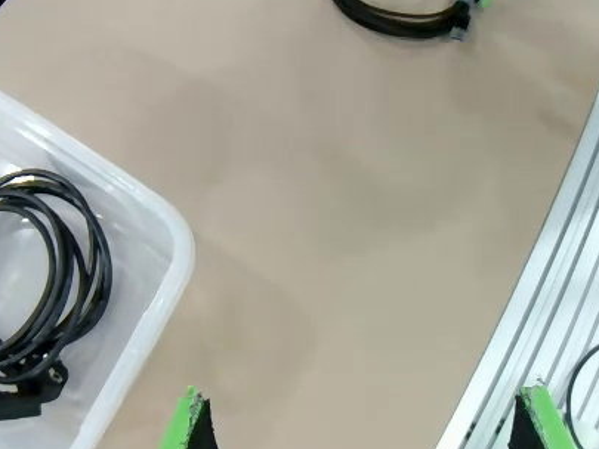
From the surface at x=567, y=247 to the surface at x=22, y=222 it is 58.9 cm.
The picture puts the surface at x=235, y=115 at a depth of 46.3 cm.
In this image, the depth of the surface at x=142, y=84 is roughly 46.9 cm.
